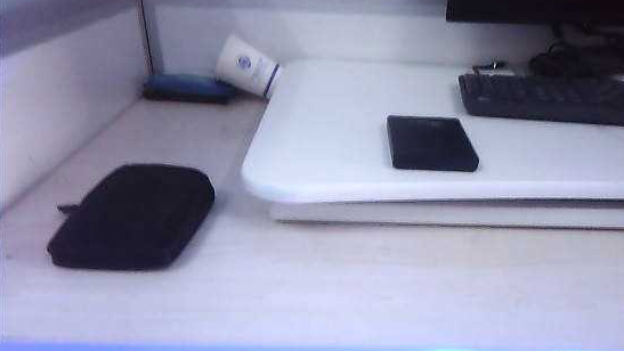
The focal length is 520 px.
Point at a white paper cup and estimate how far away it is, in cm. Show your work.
Pixel: (246, 67)
Endpoints: (239, 88), (256, 49)
Apparent size = √((256 - 239)² + (88 - 49)²) = 43 px
Physical size ≈ 6.4 cm
Distance from the camera = focal length · physical size / apparent size = 520 · 6.4 / 43 = 77.4 cm
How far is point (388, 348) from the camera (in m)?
0.367
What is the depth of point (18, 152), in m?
0.511
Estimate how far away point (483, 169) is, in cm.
49.4
